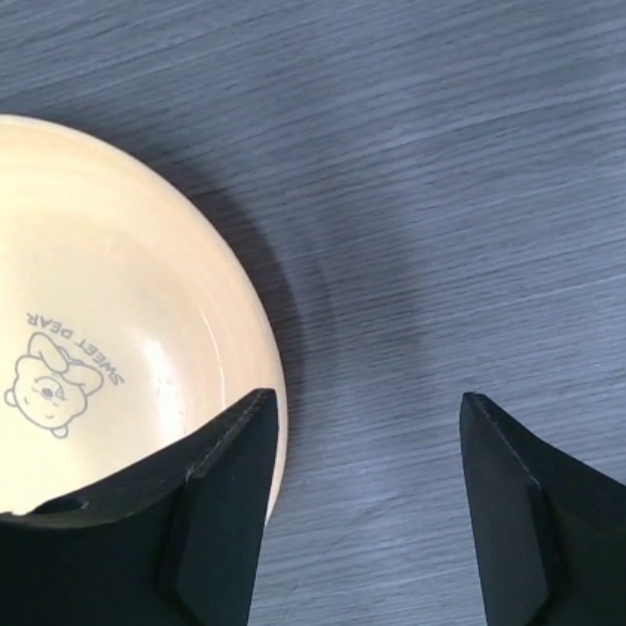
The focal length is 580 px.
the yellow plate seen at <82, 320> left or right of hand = left
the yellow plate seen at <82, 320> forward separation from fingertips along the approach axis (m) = 0.064
